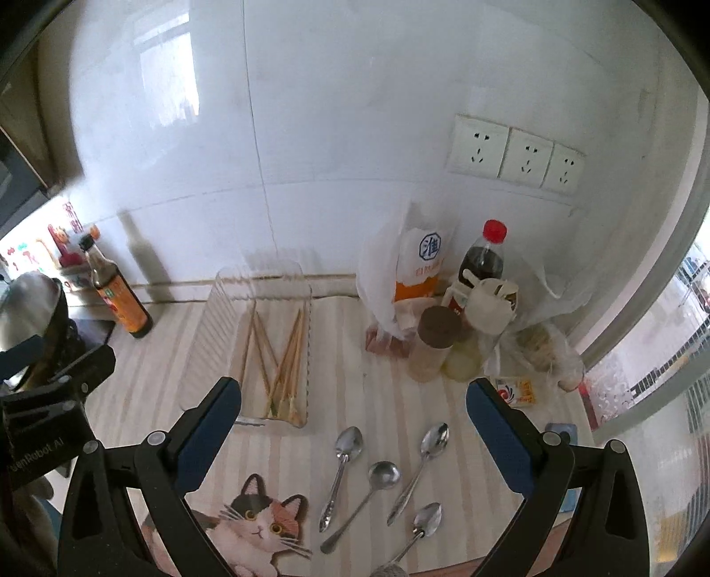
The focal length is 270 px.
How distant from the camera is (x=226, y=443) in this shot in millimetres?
330

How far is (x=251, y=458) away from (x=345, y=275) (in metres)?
0.345

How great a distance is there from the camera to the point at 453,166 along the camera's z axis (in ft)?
1.102

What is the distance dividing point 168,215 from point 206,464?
1.472 ft

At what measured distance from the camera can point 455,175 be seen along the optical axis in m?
0.347

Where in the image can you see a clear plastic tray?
[209, 355]

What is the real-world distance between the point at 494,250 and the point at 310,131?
28.7 centimetres

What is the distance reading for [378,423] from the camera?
36.2 centimetres

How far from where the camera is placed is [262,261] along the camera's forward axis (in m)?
0.464

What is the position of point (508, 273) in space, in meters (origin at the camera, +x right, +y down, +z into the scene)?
(0.237, -0.044, 0.369)

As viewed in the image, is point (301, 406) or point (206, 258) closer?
point (301, 406)

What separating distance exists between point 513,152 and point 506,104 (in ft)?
0.250

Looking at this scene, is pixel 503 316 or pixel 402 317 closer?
pixel 503 316

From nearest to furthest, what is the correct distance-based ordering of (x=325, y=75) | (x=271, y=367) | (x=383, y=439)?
(x=325, y=75)
(x=383, y=439)
(x=271, y=367)

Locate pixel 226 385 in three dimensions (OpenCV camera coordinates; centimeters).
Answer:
(-4.8, 3.1, 9.2)

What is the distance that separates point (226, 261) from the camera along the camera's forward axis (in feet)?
1.508

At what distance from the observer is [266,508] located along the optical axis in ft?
0.893

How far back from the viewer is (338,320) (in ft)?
1.581
